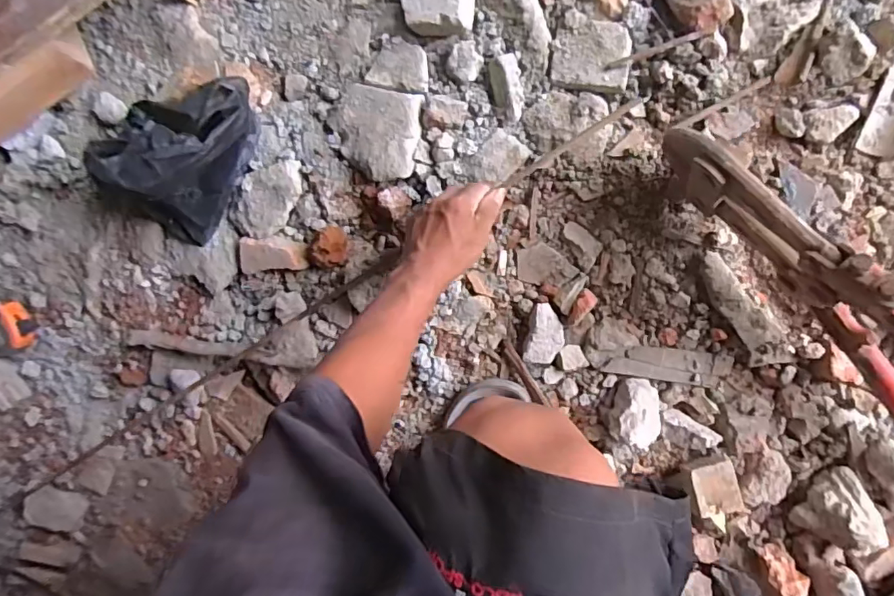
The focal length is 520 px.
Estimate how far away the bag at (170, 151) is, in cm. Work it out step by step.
Edges: (236, 76), (143, 215)
Actual size ≈ 17.8 cm
Size in the image = √((236 − 143)² + (215 − 76)²) = 167 px
Distance from the camera = focal length × actual size / size in the image = 520 × 17.8 / 167 = 55.4 cm
